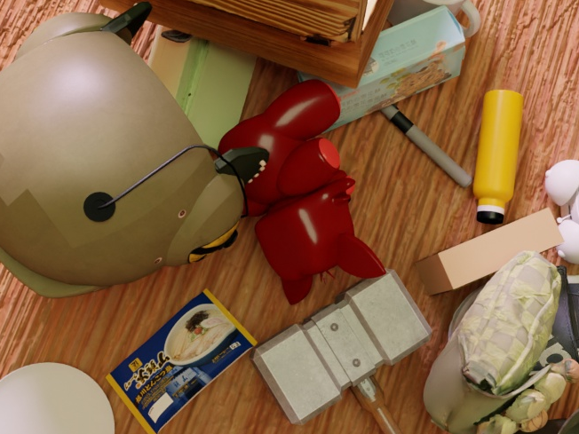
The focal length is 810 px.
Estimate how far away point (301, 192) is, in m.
0.74
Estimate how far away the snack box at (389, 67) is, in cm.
86.2
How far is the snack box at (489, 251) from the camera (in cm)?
84.7
